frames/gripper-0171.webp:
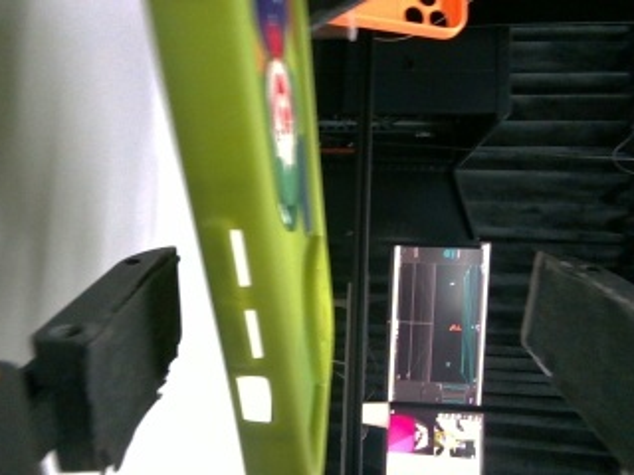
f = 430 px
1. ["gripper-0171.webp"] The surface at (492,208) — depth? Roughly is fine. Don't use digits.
One hundred seventy-nine centimetres.
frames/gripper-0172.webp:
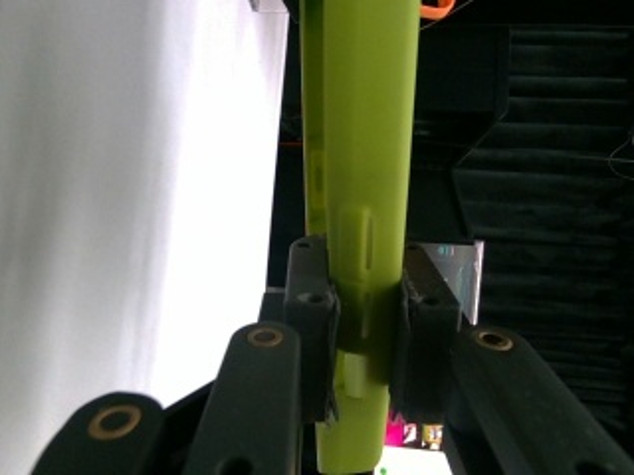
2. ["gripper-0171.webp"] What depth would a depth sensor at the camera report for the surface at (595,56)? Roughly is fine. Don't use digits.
One hundred eighty centimetres.
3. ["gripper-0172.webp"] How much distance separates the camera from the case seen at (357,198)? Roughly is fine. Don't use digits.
Eight centimetres.
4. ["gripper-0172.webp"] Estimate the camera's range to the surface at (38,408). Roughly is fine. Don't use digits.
Thirteen centimetres.
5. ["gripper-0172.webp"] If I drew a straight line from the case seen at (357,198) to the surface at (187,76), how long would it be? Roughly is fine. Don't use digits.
Eighteen centimetres.
